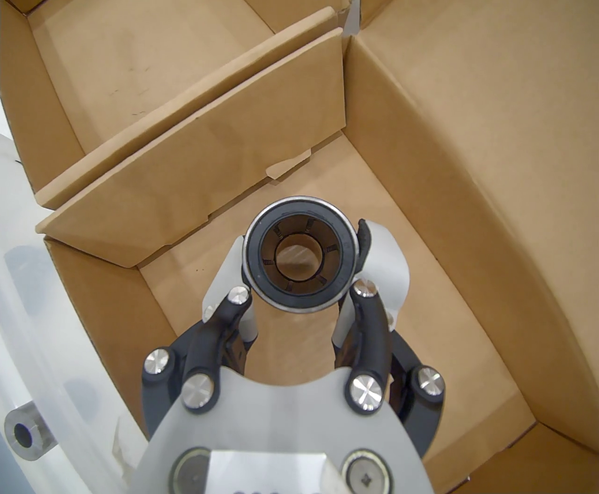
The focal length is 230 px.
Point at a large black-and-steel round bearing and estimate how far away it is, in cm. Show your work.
Pixel: (312, 223)
Opposite edges: (289, 311), (310, 197)
Apparent size = sqrt((310 - 289)**2 + (311 - 197)**2) = 116 px
Actual size ~ 5.0 cm
Depth = focal length * actual size / apparent size = 230 * 5.0 / 116 = 9.9 cm
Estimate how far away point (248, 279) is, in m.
0.097
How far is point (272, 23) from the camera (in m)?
0.175
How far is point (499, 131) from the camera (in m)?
0.092
